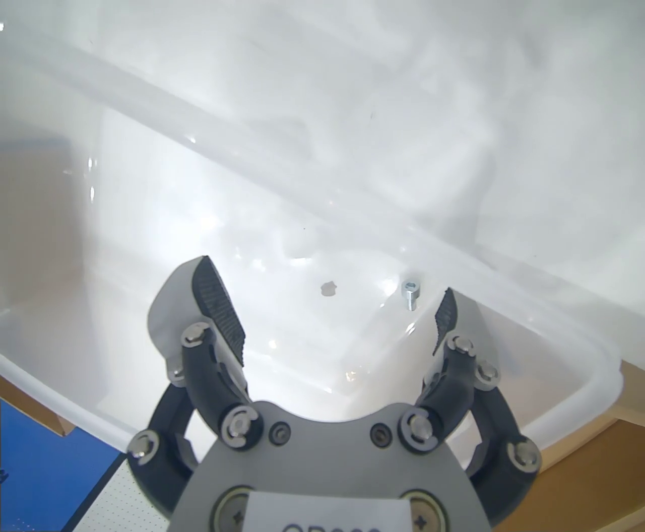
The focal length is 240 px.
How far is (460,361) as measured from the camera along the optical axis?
0.081 m

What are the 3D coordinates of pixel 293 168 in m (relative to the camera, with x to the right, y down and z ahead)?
(-0.016, -0.061, 0.147)

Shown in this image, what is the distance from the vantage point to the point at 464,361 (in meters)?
0.081

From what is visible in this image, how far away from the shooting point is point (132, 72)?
0.135 m

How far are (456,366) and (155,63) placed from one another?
216 mm

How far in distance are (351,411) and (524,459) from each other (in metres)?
0.187

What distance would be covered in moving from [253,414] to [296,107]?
0.147 meters

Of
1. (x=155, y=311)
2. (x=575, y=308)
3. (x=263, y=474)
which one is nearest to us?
(x=263, y=474)

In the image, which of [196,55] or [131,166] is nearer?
[196,55]

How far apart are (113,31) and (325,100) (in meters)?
0.135

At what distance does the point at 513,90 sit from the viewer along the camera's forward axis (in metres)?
0.118

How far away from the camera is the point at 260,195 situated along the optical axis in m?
0.157

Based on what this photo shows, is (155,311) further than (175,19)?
No

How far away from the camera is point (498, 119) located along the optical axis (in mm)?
124

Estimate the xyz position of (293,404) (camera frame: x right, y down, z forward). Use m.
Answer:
(-0.027, 0.137, 0.238)

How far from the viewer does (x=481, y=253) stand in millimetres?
152

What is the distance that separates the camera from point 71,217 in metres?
0.182

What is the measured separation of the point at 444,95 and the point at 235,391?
0.547 ft

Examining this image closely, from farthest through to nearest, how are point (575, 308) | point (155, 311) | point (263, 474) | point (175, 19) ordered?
point (575, 308), point (175, 19), point (155, 311), point (263, 474)

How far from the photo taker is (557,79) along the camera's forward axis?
113 mm

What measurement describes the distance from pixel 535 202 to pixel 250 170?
0.174 meters

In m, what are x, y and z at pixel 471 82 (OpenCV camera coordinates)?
(0.079, -0.097, 0.119)
